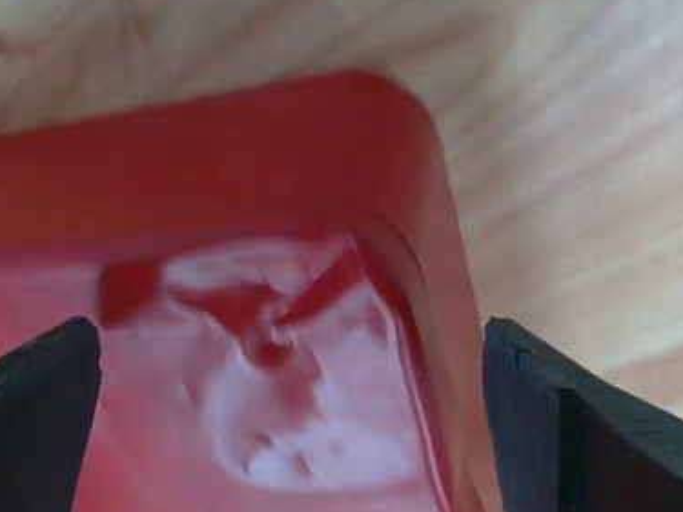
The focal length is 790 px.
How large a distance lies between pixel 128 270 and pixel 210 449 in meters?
0.05

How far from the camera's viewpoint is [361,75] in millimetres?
182

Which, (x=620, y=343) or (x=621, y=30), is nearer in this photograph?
(x=621, y=30)

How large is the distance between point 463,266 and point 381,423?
2.42 inches

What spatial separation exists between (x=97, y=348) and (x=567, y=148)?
116 mm

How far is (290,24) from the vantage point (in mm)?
179

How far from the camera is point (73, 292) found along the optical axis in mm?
147

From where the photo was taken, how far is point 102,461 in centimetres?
17.7

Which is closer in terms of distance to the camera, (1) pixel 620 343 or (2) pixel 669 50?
(2) pixel 669 50

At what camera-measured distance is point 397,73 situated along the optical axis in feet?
0.60

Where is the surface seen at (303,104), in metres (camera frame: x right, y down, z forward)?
(-0.009, -0.034, 0.176)

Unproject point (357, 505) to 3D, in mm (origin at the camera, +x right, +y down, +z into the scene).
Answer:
(3, 54, 170)

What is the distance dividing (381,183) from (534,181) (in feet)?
0.21

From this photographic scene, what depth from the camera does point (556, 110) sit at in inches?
7.13

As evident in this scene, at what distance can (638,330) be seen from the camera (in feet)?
0.71

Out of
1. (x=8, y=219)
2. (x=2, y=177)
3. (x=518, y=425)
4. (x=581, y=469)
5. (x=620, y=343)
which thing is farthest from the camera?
(x=620, y=343)

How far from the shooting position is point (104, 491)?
0.18 m

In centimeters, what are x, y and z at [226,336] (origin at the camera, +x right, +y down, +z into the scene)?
(-2.1, 1.5, 14.6)

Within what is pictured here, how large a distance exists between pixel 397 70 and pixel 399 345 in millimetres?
72

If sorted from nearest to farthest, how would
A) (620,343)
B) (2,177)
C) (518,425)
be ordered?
(518,425)
(2,177)
(620,343)

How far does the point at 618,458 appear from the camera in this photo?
8.4cm

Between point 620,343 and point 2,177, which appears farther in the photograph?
point 620,343
